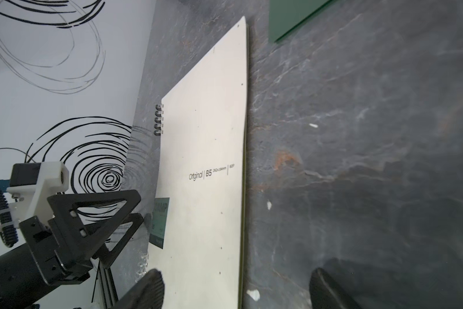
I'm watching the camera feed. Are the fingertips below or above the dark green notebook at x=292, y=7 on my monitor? below
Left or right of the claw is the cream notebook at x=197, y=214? left
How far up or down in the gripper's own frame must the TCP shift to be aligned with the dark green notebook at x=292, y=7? 12.0 centimeters up
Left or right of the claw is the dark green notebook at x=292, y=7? right
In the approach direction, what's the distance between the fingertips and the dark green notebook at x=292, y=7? 10.5 centimeters
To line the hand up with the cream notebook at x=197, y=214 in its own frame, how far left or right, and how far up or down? 3.9 centimeters left, then 3.1 centimeters down
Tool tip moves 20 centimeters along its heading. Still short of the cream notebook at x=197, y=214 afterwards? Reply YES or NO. NO
